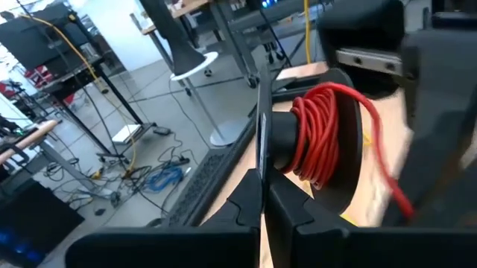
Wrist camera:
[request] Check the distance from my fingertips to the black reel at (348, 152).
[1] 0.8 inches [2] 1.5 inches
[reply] 2
